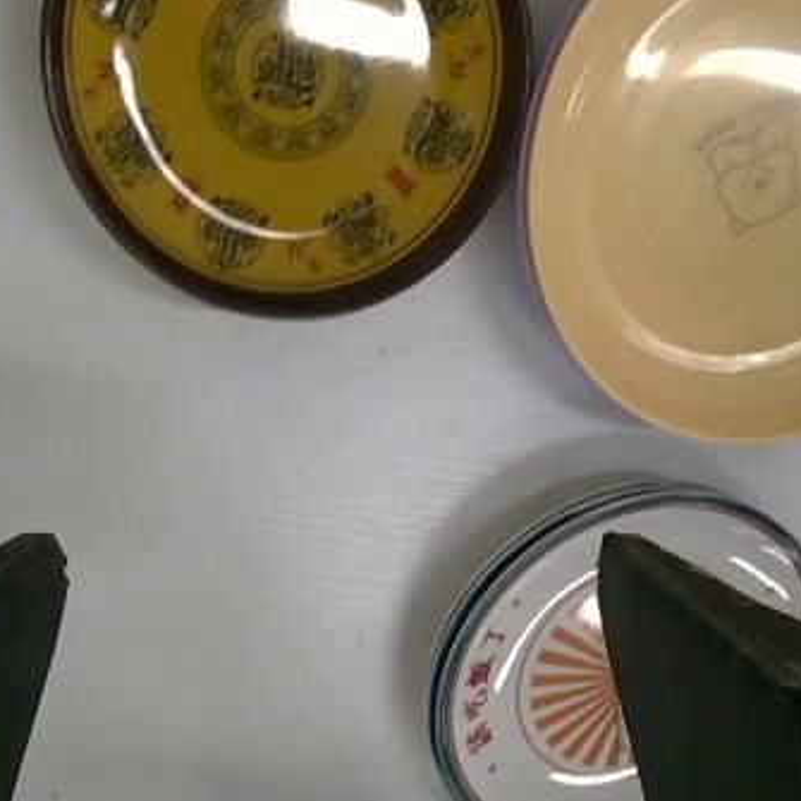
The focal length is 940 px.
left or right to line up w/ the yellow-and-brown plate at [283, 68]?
Left.
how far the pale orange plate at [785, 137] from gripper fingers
approx 293 mm
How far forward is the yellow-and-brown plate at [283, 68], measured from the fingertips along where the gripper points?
Approx. 196 mm.
